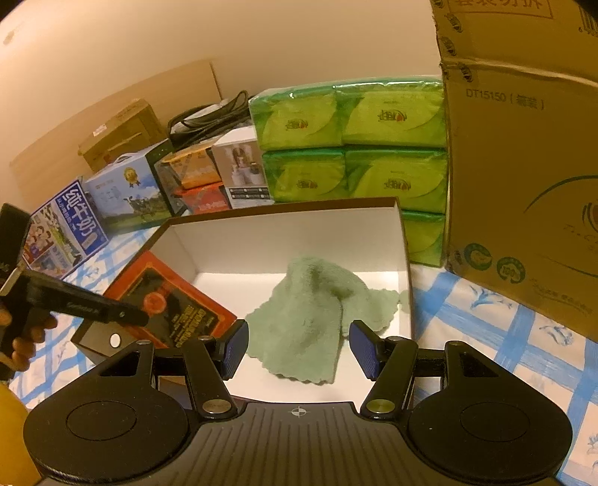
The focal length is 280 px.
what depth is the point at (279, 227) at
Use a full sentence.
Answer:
The camera sees the point at (279, 227) at a depth of 14 in.
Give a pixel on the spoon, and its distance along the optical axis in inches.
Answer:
I can't answer that: there isn't a spoon in the photo.
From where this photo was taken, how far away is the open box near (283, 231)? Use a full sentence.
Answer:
The depth of the open box near (283, 231) is 14 in.
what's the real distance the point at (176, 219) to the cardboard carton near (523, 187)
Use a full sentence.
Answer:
The vector from the point at (176, 219) to the cardboard carton near (523, 187) has a length of 18 in.
